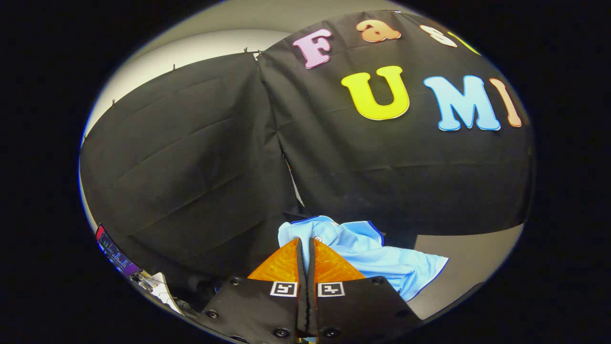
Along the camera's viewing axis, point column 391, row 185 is 779 millimeters out.
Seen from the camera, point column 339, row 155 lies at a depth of 878 millimeters.
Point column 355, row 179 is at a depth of 890 millimeters.
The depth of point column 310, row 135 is 888 millimeters.
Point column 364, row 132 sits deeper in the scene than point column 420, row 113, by 225 millimeters.
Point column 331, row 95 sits 736 millimeters from the camera.
